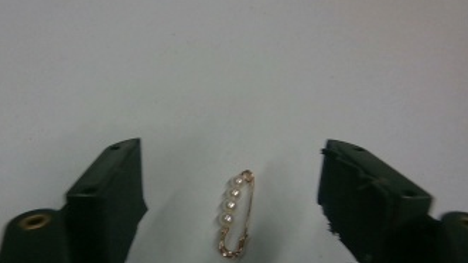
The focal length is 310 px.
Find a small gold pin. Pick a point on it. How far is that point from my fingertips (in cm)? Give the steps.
Where the fingertips would meet: pixel (229, 170), depth: about 11.4 cm
Small gold pin: pixel (236, 214), depth: about 12.4 cm
Forward = object depth - fingertip depth = 12.4 - 11.4 = 1.0 cm
Right of the fingertips: about 0.4 cm
Down from the fingertips: about 1.8 cm
Distance = sqrt(forward^2 + right^2 + down^2) = sqrt(1.0^2 + 0.4^2 + 1.8^2) = 2.1 cm
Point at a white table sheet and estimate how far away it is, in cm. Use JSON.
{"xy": [201, 58], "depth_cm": 17.3}
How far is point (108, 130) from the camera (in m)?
0.14
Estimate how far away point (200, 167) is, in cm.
13.4
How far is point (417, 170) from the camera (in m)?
0.15
